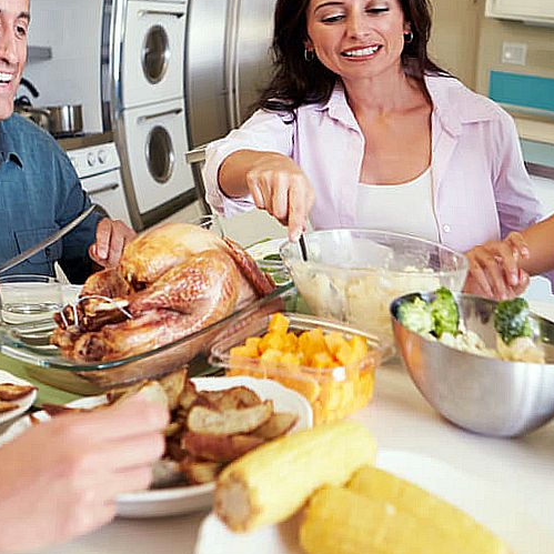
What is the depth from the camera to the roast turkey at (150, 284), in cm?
75.9
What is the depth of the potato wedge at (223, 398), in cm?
58.2
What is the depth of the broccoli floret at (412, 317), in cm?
65.0
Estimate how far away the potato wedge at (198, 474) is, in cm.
51.5
